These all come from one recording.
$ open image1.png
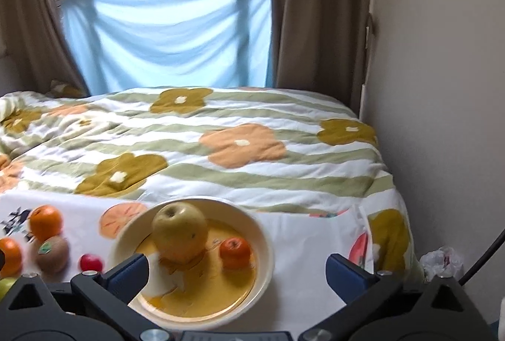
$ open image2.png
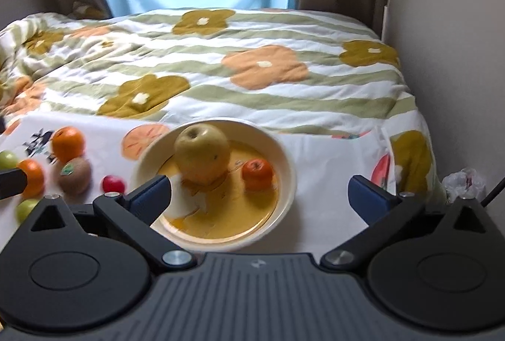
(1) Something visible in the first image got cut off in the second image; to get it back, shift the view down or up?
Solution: up
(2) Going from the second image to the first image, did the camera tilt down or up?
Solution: up
